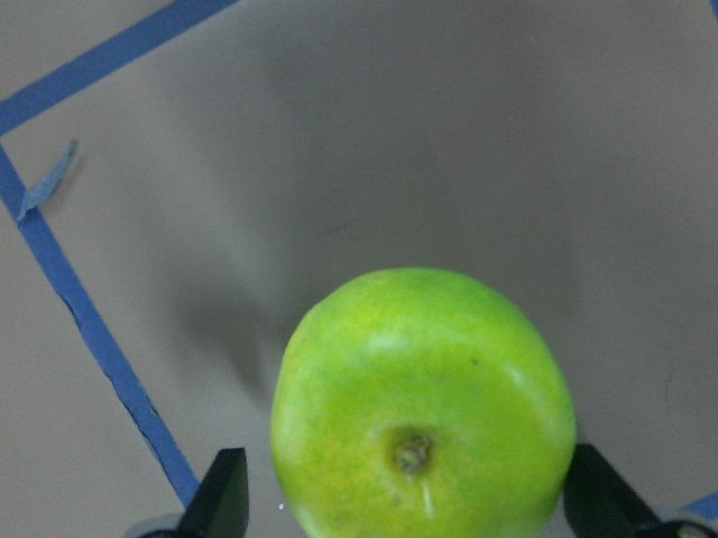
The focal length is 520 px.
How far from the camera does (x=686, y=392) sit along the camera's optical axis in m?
0.183

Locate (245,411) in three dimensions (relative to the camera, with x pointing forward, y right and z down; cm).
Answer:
(18.5, -4.2, 5.0)

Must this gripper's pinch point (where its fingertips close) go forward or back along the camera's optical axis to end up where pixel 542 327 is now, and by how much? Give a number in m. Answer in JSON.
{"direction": "forward", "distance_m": 0.019}

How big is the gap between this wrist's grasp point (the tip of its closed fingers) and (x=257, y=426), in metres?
0.056

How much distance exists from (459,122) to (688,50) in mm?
77

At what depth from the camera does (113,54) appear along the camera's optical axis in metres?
0.169

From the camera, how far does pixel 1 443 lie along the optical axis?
18.7cm

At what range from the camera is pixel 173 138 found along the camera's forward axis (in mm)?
172

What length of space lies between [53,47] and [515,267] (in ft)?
0.555

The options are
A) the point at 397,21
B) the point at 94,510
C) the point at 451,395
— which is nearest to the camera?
the point at 451,395

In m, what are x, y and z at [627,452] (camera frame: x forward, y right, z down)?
(0.185, 0.095, 0.065)

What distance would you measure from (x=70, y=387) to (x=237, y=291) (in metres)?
0.069

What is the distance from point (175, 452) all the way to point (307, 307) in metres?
0.071

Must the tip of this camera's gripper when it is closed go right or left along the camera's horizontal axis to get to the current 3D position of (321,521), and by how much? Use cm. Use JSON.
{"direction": "left", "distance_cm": 2.3}

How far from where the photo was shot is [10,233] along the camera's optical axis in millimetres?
177

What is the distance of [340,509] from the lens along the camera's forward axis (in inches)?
5.07

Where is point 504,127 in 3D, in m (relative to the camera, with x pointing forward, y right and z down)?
(0.171, 0.047, -0.047)

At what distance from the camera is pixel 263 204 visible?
0.574ft

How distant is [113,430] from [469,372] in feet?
0.439

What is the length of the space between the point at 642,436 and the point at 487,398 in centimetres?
9.7

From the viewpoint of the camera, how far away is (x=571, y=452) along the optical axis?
13.5cm

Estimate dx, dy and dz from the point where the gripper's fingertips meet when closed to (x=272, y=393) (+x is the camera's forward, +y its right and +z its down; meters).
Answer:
(0.024, -0.044, -0.014)

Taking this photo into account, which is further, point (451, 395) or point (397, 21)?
point (397, 21)

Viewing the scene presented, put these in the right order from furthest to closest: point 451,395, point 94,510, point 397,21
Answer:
point 94,510 > point 397,21 > point 451,395

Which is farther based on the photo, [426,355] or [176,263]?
[176,263]

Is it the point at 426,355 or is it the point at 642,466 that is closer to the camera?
the point at 426,355

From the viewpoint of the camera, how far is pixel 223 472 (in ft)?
0.429
